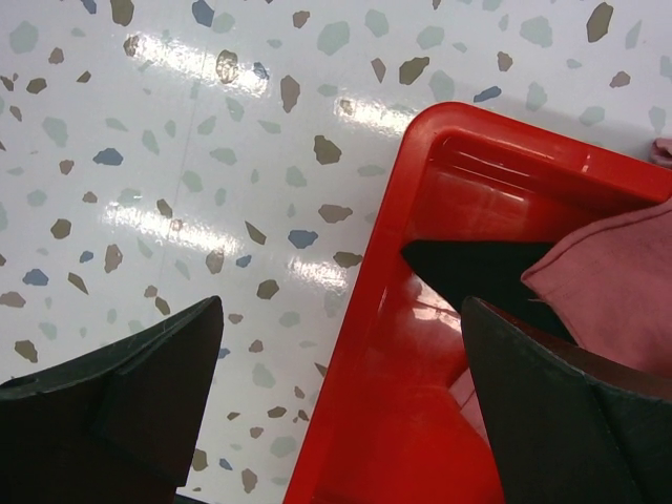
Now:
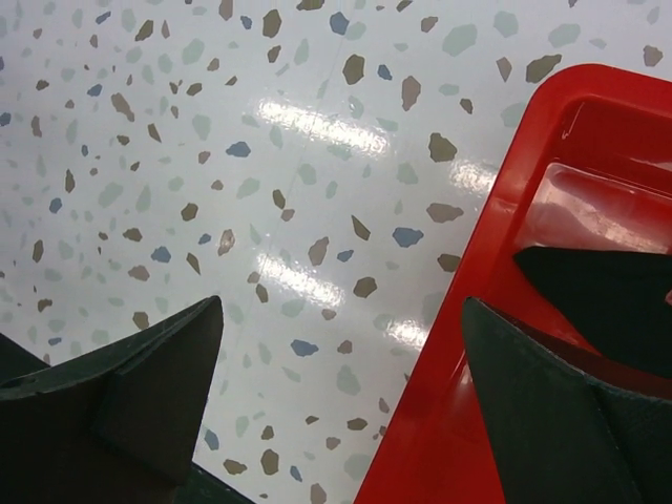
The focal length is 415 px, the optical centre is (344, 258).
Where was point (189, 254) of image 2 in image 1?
[70, 274]
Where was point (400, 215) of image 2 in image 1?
[293, 218]
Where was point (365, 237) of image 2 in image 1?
[262, 242]
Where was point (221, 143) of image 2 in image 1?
[84, 150]
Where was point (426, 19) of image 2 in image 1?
[298, 14]
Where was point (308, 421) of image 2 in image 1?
[229, 417]
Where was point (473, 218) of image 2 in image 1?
[361, 217]
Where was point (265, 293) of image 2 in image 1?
[165, 305]
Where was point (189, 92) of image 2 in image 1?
[30, 90]
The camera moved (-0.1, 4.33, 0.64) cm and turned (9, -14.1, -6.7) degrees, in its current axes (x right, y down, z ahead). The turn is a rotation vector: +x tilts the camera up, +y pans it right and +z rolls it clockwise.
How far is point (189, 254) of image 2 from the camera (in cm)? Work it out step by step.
In image 1: (70, 274)
Lens distortion: small
With the camera's turn undone = (70, 274) rotated by (-9, 14.1, 6.7) degrees = (193, 311)
Parallax in y = 311 - 254 = 57 px
Pixels from centre = 311 - 258 = 53 px
Depth = (focal length * move down - pixels from centre * move ahead) / parallax = (415 * 4.33 - 53 * 0.64) / 57 = (1796.95 - 33.92) / 57 = 1763.03 / 57 = 30.9 cm
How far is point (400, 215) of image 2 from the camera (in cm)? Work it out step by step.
In image 1: (293, 218)
Lens distortion: small
With the camera's turn undone = (293, 218) rotated by (-9, 14.1, 6.7) degrees = (397, 284)
Parallax in y = 284 - 215 = 69 px
Pixels from centre = 284 - 258 = 26 px
Depth = (focal length * move down - pixels from centre * move ahead) / parallax = (415 * 4.33 - 26 * 0.64) / 69 = (1796.95 - 16.64) / 69 = 1780.31 / 69 = 25.8 cm
